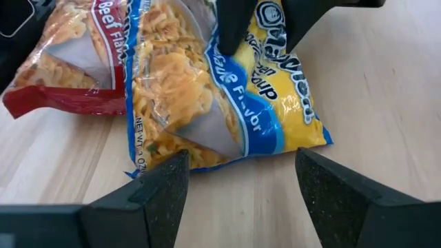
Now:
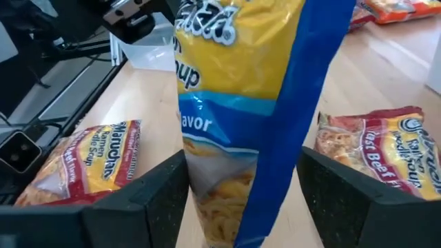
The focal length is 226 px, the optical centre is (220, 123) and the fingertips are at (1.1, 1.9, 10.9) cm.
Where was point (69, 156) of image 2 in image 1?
[107, 16]
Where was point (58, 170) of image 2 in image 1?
[89, 35]
